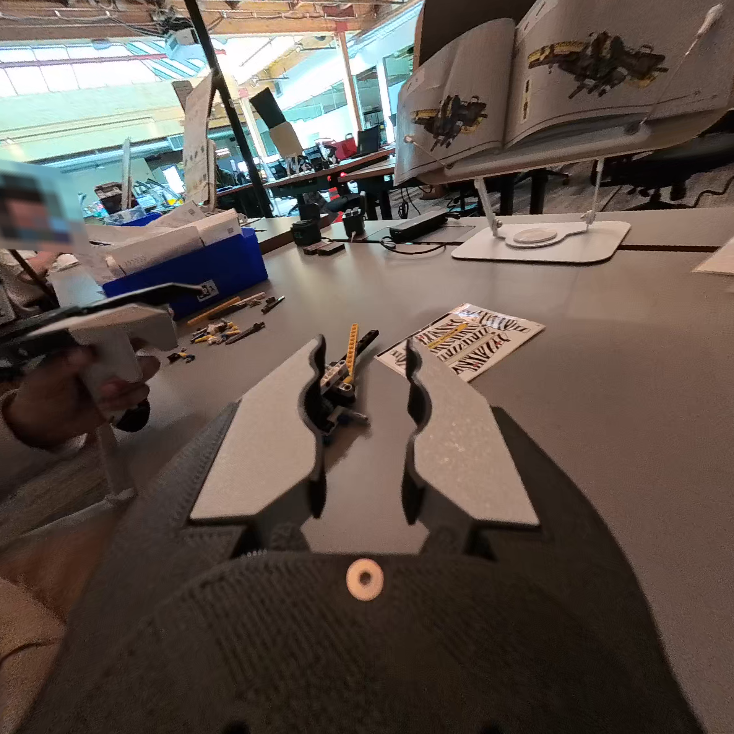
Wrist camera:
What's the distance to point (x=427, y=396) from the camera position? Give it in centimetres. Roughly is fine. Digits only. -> 10
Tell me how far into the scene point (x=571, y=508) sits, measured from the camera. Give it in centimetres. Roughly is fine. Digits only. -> 6
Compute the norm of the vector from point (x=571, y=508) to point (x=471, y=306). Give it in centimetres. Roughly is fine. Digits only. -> 34
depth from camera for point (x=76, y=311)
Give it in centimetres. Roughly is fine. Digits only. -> 27
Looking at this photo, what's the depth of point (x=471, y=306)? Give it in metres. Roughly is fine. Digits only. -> 0.38
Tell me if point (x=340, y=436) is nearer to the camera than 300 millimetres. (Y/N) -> Y
